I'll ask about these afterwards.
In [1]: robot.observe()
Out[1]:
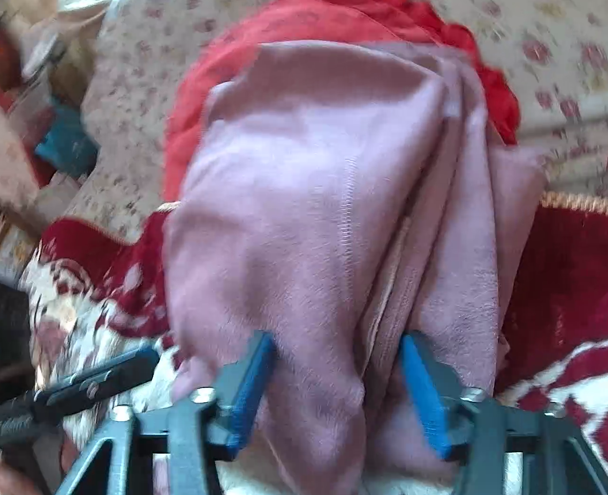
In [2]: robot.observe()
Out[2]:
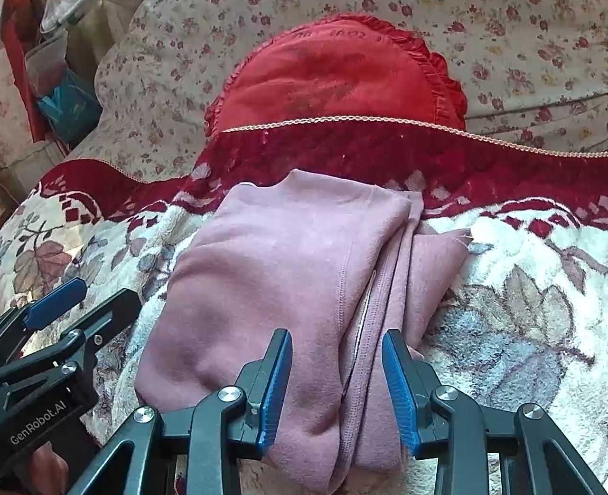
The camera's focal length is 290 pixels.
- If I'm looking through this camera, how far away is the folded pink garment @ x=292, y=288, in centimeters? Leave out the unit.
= 18.8
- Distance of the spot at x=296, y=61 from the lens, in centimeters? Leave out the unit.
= 34.9
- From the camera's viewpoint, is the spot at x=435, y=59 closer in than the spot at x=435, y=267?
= no
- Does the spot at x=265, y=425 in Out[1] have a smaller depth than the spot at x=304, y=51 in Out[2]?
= yes
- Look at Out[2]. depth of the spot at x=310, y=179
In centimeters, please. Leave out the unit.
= 29.2
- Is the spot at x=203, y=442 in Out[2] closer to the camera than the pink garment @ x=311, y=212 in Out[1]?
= yes
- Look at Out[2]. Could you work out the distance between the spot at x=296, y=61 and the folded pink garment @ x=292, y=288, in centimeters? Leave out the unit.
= 32.9
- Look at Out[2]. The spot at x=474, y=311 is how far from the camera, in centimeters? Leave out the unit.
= 18.8
